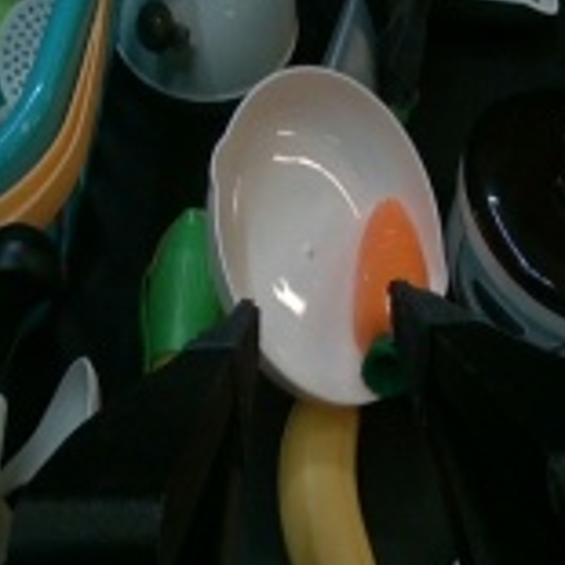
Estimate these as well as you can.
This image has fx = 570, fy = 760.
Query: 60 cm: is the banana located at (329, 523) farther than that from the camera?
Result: no
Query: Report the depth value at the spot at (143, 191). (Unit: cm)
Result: The depth is 32.7 cm.
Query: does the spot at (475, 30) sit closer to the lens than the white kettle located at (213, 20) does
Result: no
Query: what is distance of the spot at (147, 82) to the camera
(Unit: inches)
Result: Depth: 13.9 in.
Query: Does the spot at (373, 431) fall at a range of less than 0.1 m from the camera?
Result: no
